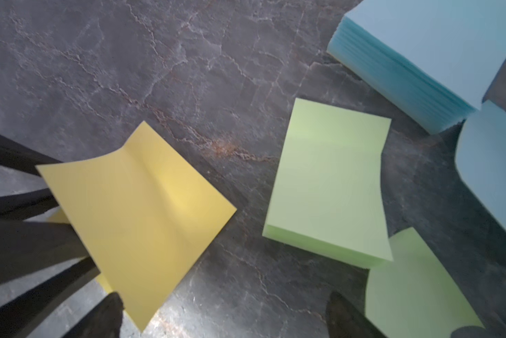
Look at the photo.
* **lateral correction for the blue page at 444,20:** Right
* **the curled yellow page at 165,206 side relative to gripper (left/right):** Left
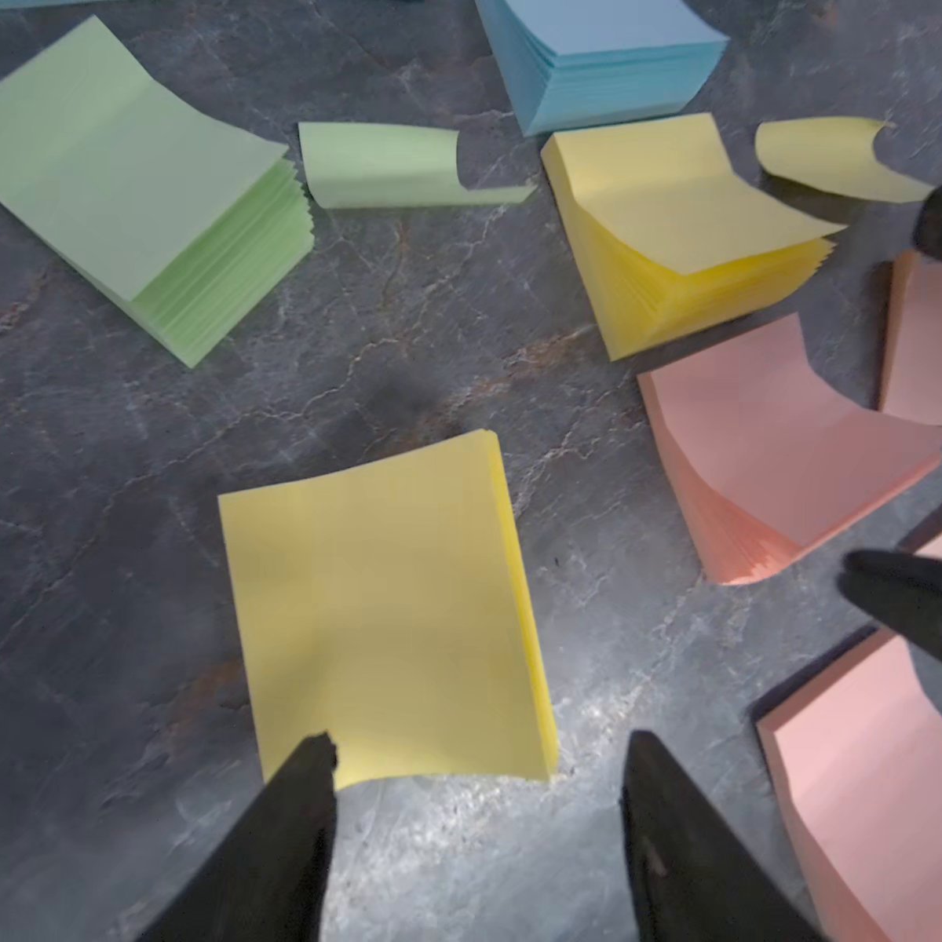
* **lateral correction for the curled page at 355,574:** Left
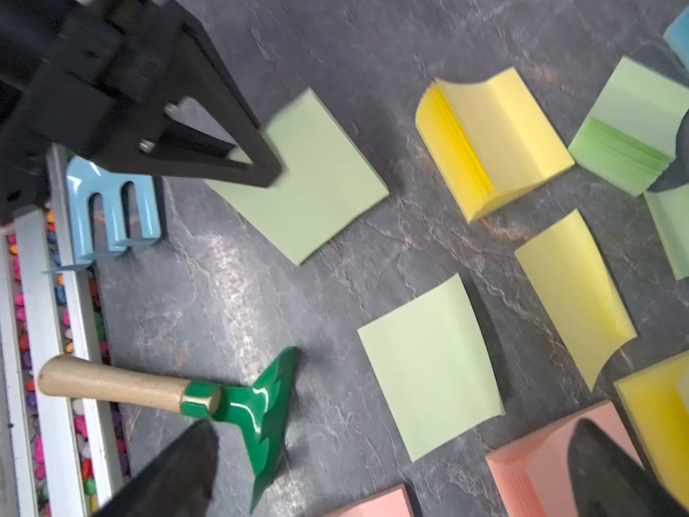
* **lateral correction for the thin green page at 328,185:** Left
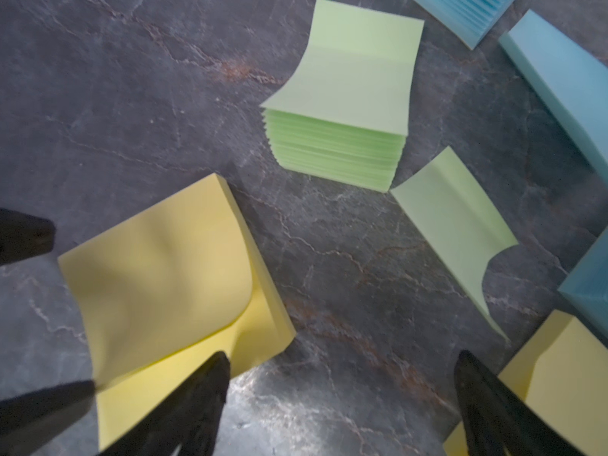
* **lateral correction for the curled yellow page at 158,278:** Left
